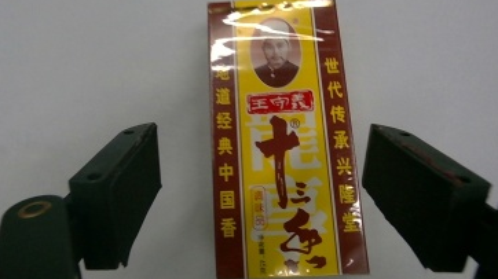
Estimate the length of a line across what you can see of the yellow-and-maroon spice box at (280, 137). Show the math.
Real size ~ 5.5 cm
Edges: (211, 141), (352, 133)
Size in pixels = sqrt((352 - 211)**2 + (141 - 133)**2) = 141 px
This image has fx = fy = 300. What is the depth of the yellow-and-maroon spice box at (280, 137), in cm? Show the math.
Distance from the camera = focal length * real size / size in pixels = 300 * 5.5 / 141 = 11.7 cm
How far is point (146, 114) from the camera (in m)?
0.157
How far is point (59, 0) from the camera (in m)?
0.174
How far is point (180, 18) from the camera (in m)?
0.168
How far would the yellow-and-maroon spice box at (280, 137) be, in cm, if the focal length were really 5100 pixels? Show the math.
Distance from the camera = focal length * real size / size in pixels = 5100 * 5.5 / 141 = 198.9 cm
